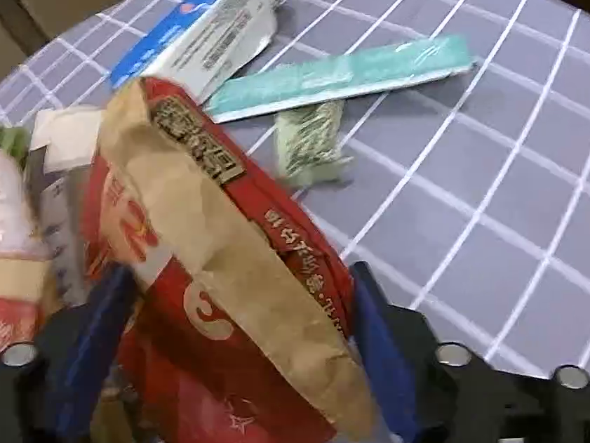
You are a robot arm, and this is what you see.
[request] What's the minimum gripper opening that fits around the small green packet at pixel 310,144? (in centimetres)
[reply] Roughly 3.0 centimetres.
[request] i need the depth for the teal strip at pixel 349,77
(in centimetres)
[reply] Estimated at 18.7 centimetres.
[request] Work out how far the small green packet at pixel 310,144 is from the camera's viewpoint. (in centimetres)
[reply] I'd estimate 18.4 centimetres.
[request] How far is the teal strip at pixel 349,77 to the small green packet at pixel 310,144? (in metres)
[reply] Roughly 0.035 metres in a straight line.
